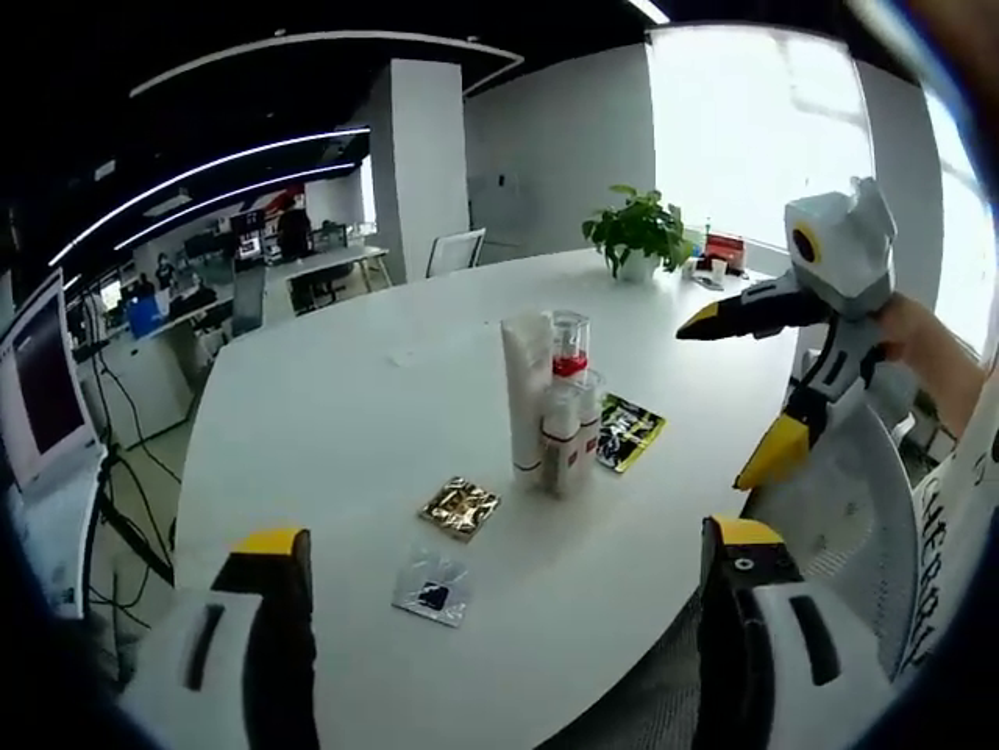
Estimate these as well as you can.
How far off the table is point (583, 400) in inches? 4.2
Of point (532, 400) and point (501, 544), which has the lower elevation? point (501, 544)
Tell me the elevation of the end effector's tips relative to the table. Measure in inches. 6.5
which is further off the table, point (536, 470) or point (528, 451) point (528, 451)
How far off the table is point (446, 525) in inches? 0.0
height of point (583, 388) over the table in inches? 4.6
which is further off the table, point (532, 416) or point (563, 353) point (563, 353)
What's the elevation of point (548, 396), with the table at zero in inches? 4.6
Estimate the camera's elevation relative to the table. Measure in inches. 10.7
